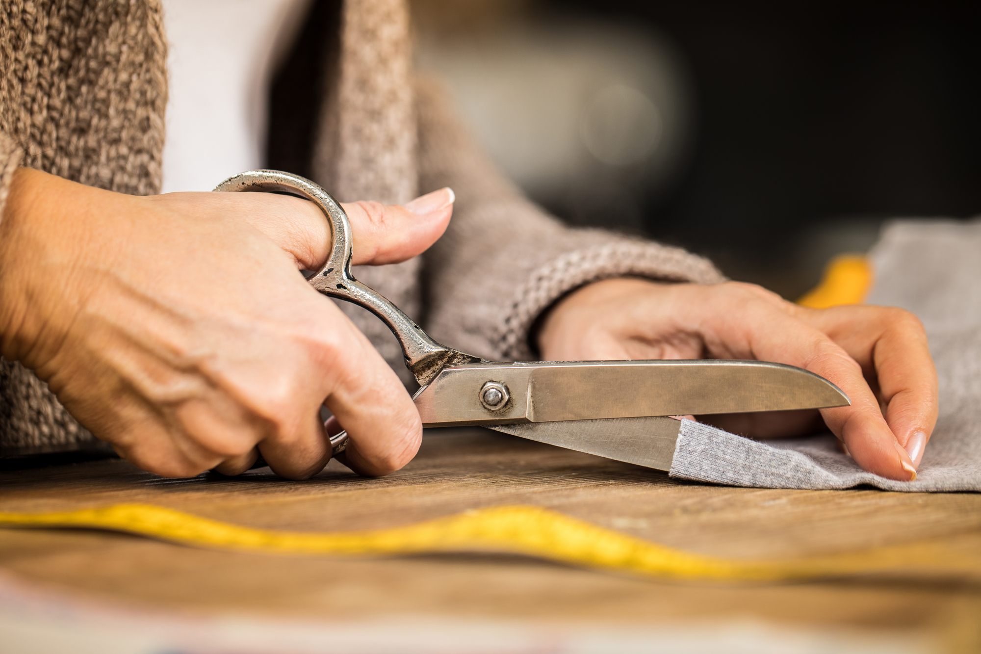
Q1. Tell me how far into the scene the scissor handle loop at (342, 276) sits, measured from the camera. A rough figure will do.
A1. 34 centimetres

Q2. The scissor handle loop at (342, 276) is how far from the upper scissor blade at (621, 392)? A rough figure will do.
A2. 11 centimetres

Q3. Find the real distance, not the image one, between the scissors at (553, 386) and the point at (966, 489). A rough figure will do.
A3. 14 centimetres

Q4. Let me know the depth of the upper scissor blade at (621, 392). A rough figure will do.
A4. 34 centimetres

